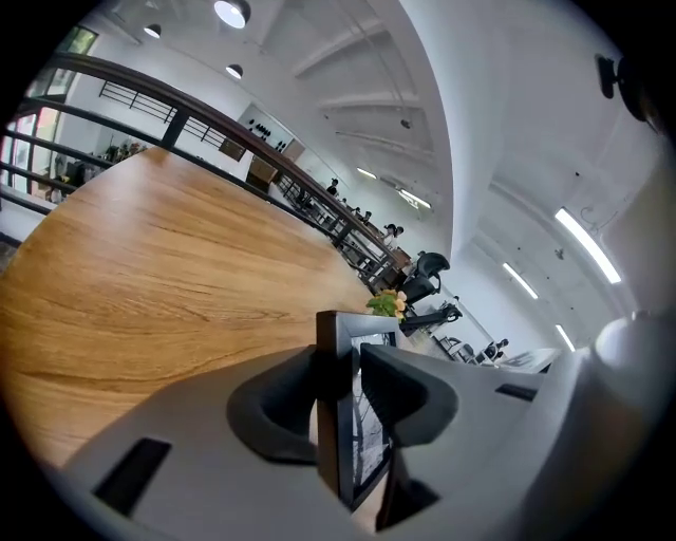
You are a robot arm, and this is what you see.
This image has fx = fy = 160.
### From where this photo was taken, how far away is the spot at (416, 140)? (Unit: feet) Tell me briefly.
The spot at (416, 140) sits about 9.1ft away.

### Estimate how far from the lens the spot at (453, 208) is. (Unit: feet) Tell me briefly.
The spot at (453, 208) sits about 6.6ft away.

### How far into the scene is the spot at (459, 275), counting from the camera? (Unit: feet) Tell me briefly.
Roughly 14.0ft.

